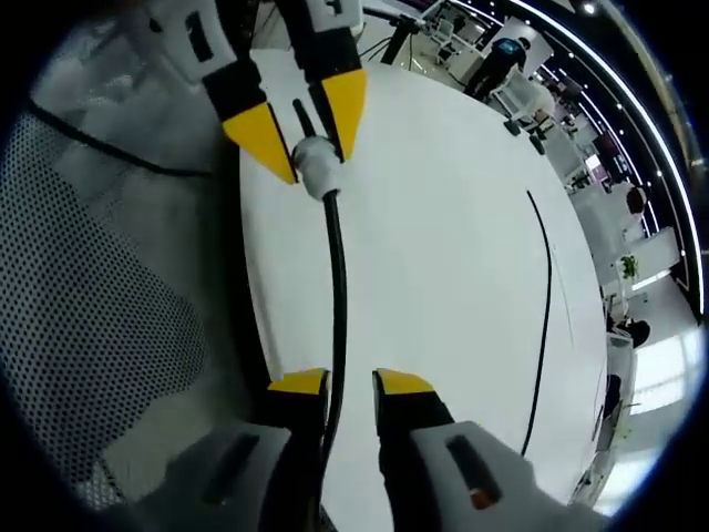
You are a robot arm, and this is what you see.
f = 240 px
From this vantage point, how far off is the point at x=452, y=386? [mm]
204
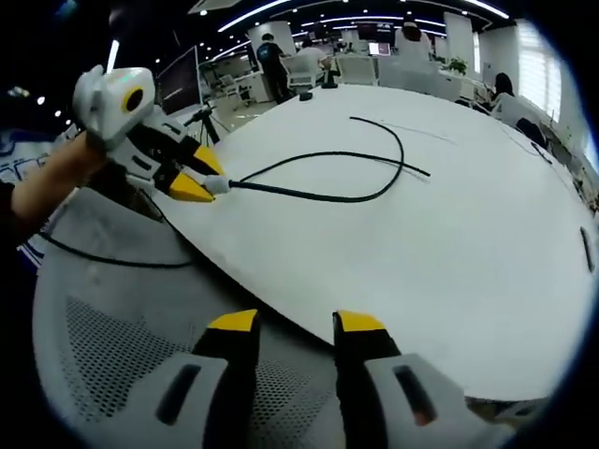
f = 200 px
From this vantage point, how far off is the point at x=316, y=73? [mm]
2227
